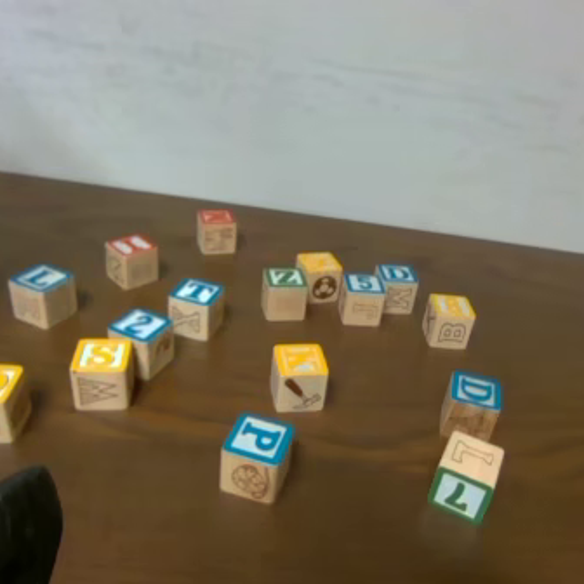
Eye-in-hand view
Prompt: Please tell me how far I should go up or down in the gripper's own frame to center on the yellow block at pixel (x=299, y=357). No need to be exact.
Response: 10cm down

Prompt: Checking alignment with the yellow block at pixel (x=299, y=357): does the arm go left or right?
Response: Left

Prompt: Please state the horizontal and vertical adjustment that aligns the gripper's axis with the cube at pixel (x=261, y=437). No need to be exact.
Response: 4cm to the left; 11cm down

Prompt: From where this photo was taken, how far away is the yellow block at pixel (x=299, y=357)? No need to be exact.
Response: 34cm

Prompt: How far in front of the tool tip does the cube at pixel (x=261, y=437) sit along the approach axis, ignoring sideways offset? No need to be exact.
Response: 16cm

